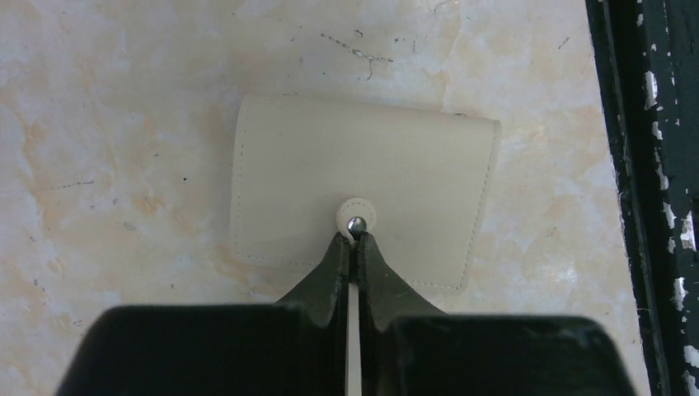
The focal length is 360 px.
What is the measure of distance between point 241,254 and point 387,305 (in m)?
0.101

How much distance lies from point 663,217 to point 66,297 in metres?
0.283

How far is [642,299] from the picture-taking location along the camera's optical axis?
16.3 cm

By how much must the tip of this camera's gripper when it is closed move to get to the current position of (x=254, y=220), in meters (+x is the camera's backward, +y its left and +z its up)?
(-0.006, 0.044, 0.009)

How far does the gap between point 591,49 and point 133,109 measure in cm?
19.9

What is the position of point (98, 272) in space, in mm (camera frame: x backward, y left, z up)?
(-171, 125, -36)

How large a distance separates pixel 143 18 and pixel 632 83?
0.210 meters

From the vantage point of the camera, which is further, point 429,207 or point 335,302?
point 429,207

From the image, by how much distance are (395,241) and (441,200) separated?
0.087ft

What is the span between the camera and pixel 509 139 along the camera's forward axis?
15.4cm

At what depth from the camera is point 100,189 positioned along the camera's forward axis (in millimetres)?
164

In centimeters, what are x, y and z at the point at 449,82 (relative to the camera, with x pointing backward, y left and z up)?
(-15.1, -4.0, 4.9)

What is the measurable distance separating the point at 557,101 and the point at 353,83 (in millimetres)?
87

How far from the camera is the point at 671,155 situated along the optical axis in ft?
0.493

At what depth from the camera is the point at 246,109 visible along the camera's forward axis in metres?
0.148

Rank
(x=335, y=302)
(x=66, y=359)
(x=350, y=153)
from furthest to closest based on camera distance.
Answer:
(x=66, y=359)
(x=350, y=153)
(x=335, y=302)

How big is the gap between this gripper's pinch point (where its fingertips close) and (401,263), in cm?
2.4

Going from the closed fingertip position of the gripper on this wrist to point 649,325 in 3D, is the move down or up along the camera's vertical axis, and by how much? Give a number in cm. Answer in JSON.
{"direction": "down", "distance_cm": 4.0}

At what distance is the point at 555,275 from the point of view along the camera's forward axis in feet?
0.533

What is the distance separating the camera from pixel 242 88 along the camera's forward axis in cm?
15.5

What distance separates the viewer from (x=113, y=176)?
0.163m

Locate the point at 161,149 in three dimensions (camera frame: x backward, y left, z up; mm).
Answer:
(-160, 88, 22)

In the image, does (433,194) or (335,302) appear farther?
(433,194)

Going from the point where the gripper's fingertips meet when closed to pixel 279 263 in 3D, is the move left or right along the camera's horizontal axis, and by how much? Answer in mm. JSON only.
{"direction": "left", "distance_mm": 34}

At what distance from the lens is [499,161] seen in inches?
6.11

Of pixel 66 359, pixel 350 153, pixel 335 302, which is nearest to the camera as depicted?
pixel 335 302
